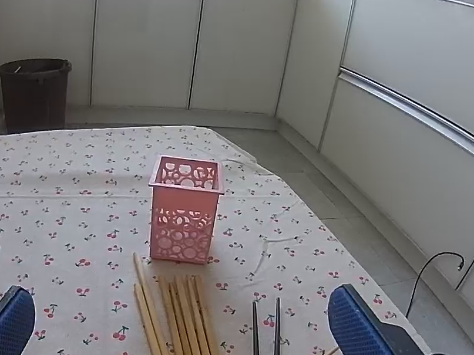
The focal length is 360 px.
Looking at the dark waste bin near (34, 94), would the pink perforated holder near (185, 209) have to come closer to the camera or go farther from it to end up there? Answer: farther
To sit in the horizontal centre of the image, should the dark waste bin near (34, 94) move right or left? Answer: right
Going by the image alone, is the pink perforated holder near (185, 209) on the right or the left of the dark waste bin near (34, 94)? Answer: right
